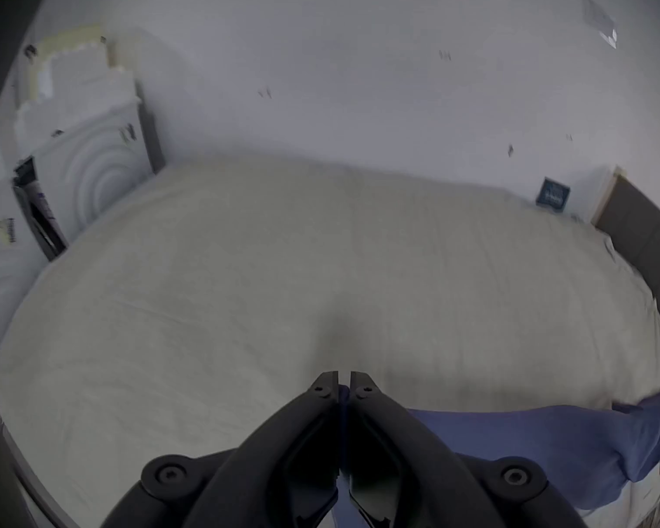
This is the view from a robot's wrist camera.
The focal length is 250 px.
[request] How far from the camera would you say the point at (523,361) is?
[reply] 313 mm
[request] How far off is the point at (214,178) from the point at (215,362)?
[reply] 651 mm
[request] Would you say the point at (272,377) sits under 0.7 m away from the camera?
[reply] yes
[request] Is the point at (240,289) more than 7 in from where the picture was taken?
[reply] yes
